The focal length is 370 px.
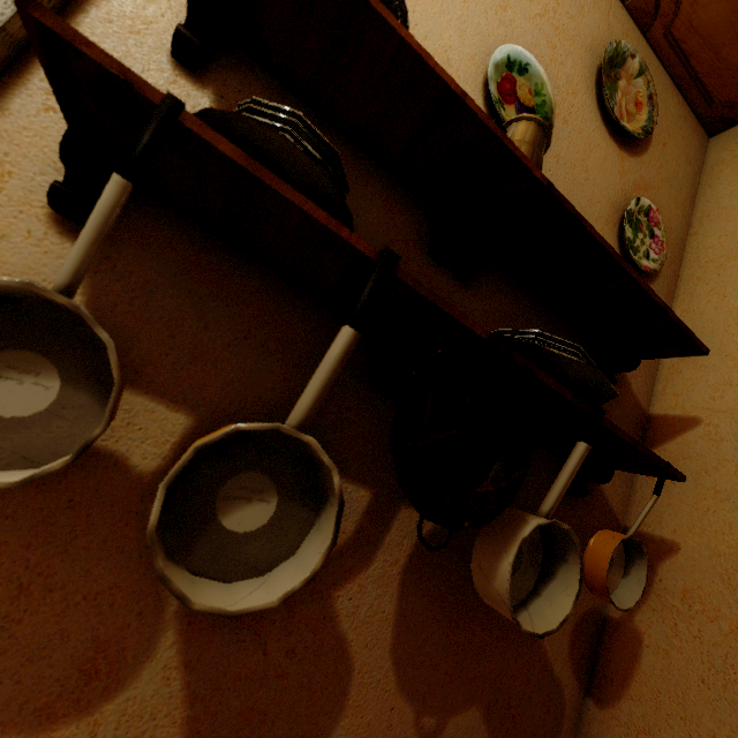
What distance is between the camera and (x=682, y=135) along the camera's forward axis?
66.2 inches

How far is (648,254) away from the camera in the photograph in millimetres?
1481

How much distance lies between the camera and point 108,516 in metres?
0.66

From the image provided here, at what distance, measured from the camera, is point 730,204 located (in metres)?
1.57

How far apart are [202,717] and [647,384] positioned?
1.71 meters

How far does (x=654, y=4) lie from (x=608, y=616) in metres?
2.33

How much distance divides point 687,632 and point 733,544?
0.95 ft

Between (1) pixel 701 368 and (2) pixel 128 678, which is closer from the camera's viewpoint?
(2) pixel 128 678

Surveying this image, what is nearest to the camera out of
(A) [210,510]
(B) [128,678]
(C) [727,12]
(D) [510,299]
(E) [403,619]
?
(A) [210,510]

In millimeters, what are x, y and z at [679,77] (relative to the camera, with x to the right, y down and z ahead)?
(1388, -1301, 1648)

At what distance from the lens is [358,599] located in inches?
33.9

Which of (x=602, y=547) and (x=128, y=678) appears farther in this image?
(x=602, y=547)

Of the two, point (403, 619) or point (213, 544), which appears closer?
point (213, 544)

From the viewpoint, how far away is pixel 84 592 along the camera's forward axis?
0.63 metres

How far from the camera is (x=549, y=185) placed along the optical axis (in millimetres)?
809

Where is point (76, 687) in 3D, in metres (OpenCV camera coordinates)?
(-0.49, 0.54, 0.62)

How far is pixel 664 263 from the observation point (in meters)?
1.56

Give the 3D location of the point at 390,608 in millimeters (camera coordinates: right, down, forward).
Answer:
(52, 581, 896)

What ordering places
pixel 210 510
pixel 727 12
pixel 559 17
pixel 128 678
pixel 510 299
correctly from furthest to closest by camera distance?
pixel 727 12
pixel 559 17
pixel 510 299
pixel 128 678
pixel 210 510

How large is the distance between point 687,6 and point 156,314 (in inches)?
88.1

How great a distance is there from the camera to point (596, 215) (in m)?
1.36

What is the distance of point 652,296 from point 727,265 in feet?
2.81

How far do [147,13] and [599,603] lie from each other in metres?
2.00
